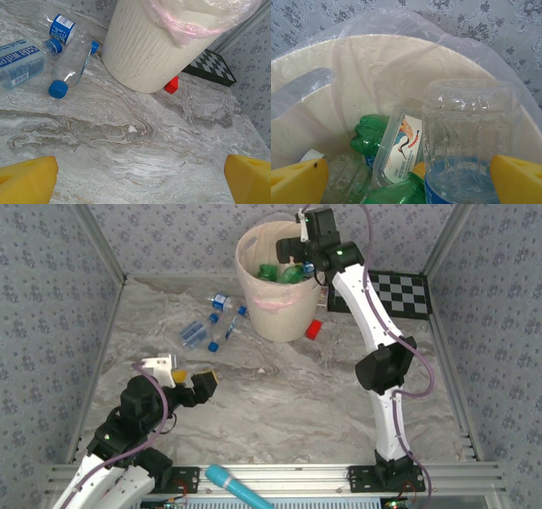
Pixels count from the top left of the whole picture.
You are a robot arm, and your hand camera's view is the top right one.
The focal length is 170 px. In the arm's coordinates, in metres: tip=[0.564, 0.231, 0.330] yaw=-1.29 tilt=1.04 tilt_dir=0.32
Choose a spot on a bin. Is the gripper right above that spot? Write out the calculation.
Bin: pixel (355, 80)
Where the gripper would land: (414, 184)
Offset right in the picture ≈ -0.070 m
Offset up in the picture ≈ 0.120 m
Picture right, in the arm's axes = (cos(yaw), sin(yaw)) = (cos(-1.29), sin(-1.29)) = (0.277, -0.961)
Picture up, in the arm's axes = (-sin(yaw), cos(yaw)) = (0.961, 0.277)
Move = offset right × picture right + offset up × picture up = -0.070 × (0.277, -0.961) + 0.120 × (0.961, 0.277) = (0.096, 0.101) m
Target = tip + move = (0.564, 0.231) + (0.096, 0.101) = (0.660, 0.332) m
Length of the move = √(0.096² + 0.101²) = 0.139 m
Lined up (within 0.02 m)? 0.139 ≥ 0.02, so no
